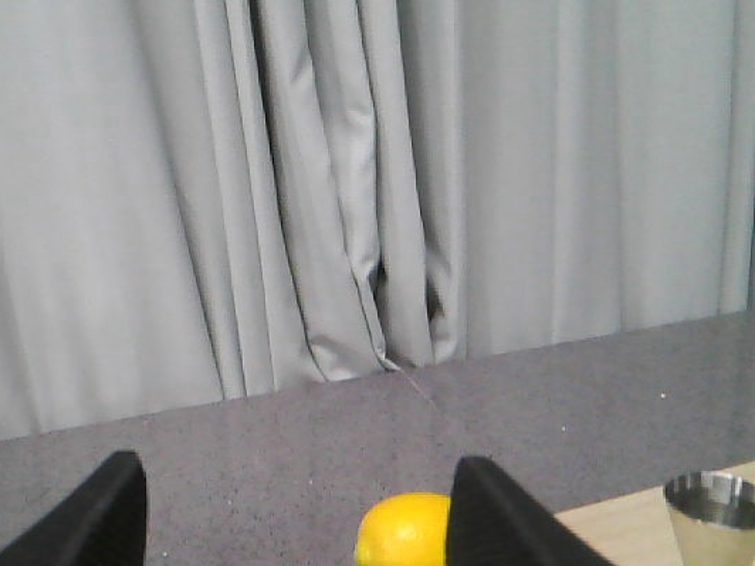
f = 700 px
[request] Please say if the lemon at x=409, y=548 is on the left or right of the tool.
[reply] right
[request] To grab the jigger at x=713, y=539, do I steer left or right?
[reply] right
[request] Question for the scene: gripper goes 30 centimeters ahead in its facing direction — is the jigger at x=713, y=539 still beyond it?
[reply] no
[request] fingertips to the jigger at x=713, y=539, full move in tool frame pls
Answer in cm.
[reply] 18.7 centimeters right, 13.9 centimeters down and 16.0 centimeters forward
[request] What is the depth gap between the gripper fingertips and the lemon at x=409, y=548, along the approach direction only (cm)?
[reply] 23.5 centimeters
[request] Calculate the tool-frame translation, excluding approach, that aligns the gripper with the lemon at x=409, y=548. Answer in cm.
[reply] 6.6 centimeters right and 20.5 centimeters down
